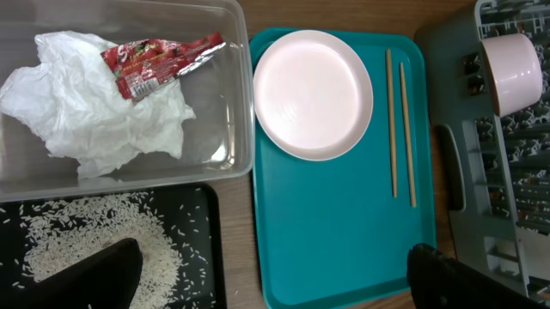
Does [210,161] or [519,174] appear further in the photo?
[519,174]

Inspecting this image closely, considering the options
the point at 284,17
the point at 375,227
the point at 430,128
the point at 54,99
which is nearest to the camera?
the point at 54,99

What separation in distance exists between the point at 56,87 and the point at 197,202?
8.04 inches

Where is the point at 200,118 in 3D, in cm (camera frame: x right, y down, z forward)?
(-10.0, -5.0, 36.9)

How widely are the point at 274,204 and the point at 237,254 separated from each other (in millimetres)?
85

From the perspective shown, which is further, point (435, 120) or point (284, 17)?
point (435, 120)

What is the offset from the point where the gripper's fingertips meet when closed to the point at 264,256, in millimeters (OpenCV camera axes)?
(-15, 107, 296)

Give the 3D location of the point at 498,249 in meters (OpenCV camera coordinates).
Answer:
(0.341, 0.143, 0.421)

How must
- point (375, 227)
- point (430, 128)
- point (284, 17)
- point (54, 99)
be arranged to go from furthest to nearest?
point (430, 128) > point (375, 227) > point (284, 17) > point (54, 99)

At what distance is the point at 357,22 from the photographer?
449mm

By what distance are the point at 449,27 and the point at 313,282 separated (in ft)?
1.454

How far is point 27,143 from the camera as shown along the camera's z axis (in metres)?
0.313

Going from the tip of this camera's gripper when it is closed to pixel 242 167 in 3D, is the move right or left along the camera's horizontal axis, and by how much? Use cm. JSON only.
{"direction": "left", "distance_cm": 3.4}

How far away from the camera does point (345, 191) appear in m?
0.436

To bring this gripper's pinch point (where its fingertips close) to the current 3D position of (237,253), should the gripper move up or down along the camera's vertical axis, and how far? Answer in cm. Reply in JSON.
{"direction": "down", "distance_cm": 10.2}

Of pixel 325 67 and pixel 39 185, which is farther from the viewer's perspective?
pixel 325 67

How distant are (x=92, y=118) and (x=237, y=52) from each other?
7.16 inches

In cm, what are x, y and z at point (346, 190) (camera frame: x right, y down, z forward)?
(11.1, 5.4, 43.7)

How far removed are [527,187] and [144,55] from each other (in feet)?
2.139

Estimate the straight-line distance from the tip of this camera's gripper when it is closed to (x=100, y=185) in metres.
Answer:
0.285

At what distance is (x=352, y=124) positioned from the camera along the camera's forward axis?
43.5 cm

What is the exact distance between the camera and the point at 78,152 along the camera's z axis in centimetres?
31.1

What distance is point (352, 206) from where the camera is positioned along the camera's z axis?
440 millimetres

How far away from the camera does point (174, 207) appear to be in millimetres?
361

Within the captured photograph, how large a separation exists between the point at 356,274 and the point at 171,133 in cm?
34.8

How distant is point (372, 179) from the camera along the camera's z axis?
45.1cm

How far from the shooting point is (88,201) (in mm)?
332
